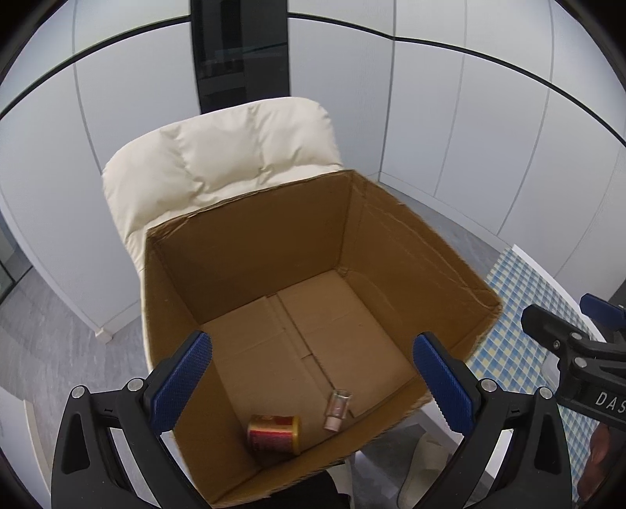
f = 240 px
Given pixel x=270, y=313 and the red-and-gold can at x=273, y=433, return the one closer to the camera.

the red-and-gold can at x=273, y=433

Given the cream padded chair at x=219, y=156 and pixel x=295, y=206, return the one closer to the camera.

pixel x=295, y=206

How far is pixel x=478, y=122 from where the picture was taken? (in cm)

84.1 cm

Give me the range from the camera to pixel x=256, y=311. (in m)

0.405 m

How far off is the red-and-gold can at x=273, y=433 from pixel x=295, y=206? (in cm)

29.5 cm

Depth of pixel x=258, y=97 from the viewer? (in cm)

71.1 cm

